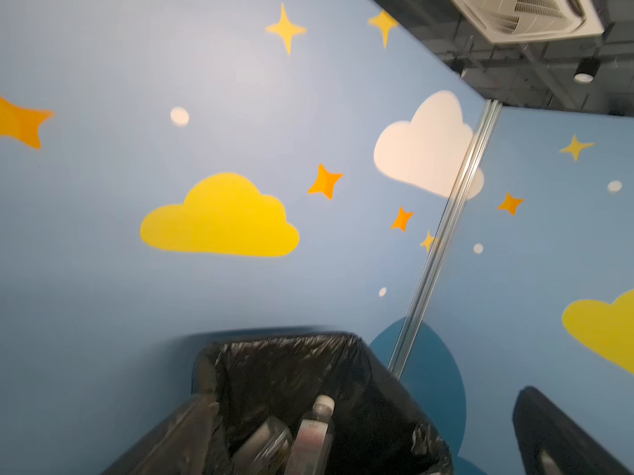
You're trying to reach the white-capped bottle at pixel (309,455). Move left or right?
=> left
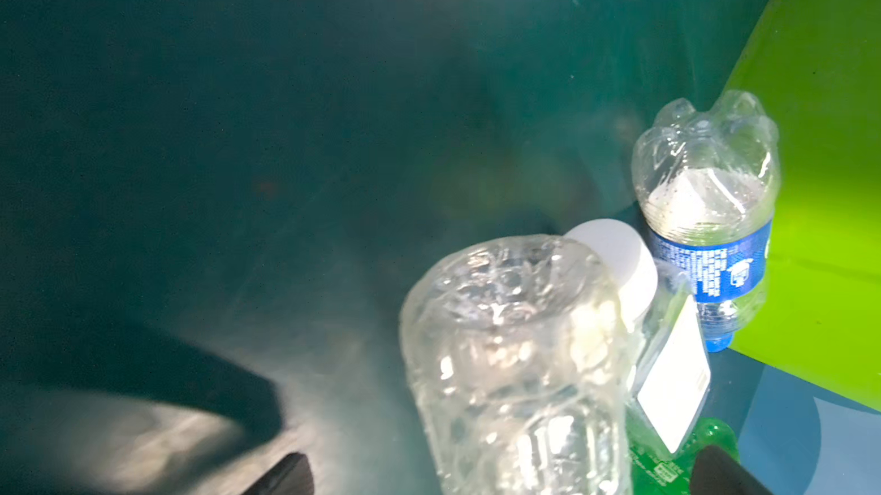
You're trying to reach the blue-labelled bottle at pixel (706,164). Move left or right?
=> right
